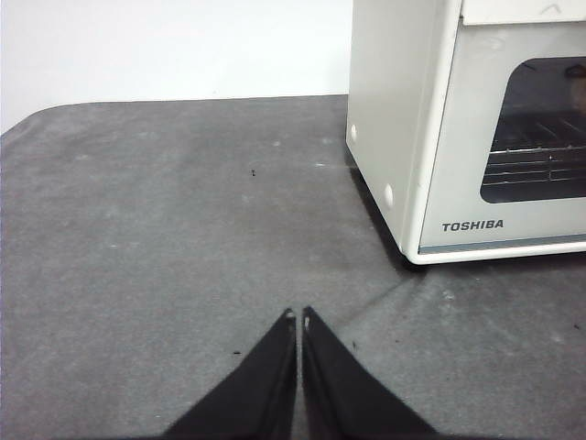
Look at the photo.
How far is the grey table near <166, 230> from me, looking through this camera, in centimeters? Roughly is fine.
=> It's about 37 cm away.
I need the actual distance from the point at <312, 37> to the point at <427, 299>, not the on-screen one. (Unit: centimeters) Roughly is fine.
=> Roughly 49 cm.
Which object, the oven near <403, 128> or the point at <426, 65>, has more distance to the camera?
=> The oven near <403, 128> is the more distant one.
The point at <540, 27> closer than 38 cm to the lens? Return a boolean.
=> true
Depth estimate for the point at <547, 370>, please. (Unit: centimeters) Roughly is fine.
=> Close to 24 cm.
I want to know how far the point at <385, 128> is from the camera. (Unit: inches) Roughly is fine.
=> The depth is 12 in.
